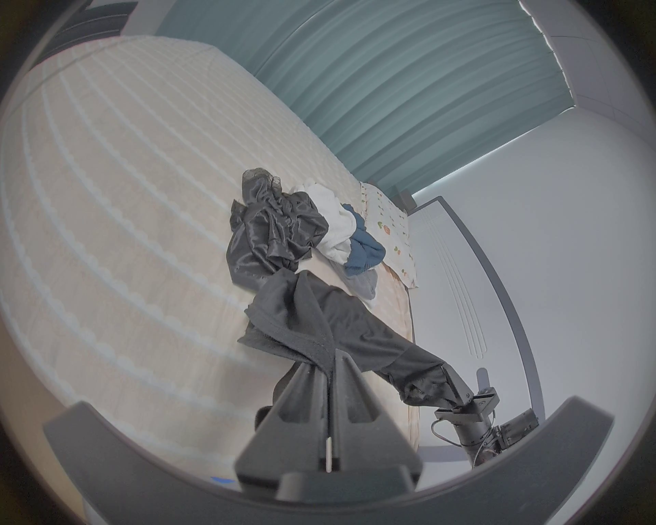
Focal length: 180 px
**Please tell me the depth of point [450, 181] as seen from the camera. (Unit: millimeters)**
1219 mm.

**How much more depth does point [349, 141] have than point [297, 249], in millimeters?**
958 mm.

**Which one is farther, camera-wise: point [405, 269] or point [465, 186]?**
Point [465, 186].

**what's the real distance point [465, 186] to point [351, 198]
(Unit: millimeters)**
943 mm.

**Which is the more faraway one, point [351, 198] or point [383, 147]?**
Point [383, 147].

